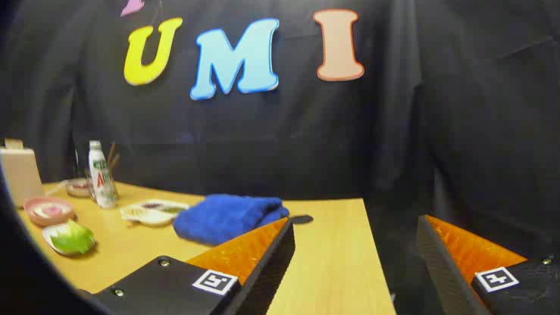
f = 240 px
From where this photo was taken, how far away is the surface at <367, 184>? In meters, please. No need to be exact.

0.59

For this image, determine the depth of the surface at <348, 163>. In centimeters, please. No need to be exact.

58

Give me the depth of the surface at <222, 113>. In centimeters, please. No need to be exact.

62

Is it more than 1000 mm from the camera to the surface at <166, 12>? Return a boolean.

False

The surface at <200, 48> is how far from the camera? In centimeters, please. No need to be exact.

61

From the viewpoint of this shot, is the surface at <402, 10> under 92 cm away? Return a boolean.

True

